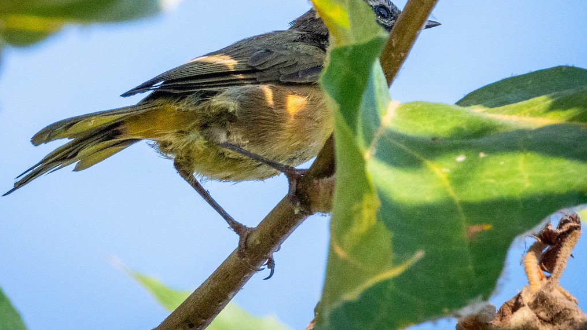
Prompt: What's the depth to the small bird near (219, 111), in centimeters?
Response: 29.3 centimetres

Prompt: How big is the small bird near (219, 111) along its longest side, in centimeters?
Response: 11.8 centimetres

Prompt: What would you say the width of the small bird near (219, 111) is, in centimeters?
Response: 4.7 centimetres

